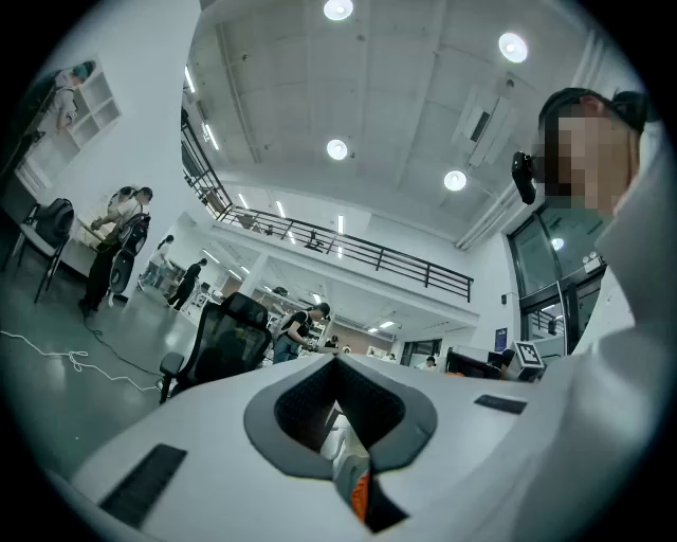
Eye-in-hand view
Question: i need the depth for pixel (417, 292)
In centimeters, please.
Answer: The depth is 322.4 cm.

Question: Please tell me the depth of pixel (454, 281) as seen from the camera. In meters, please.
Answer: Roughly 3.736 m.

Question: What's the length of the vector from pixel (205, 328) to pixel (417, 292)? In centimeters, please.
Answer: About 350.1 cm.

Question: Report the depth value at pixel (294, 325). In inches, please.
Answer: 69.3 in from the camera.

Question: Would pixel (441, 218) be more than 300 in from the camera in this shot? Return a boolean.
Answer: false

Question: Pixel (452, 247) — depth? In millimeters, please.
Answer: Maybe 4242 mm.

